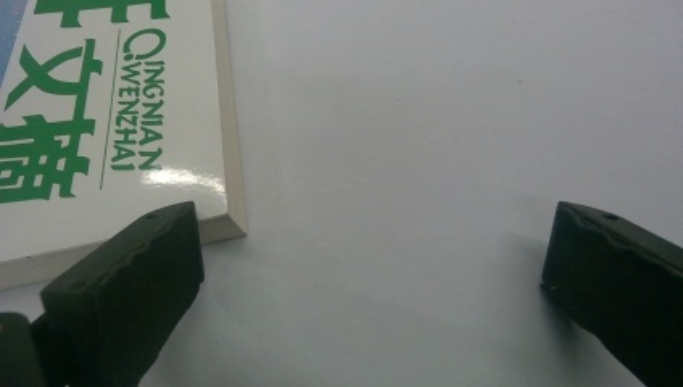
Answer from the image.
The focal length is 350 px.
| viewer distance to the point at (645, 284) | 2.4 in |
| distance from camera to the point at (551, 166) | 4.5 in |
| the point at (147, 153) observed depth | 4.0 in |
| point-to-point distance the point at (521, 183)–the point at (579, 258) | 1.6 in |
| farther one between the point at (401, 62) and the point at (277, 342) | the point at (401, 62) |
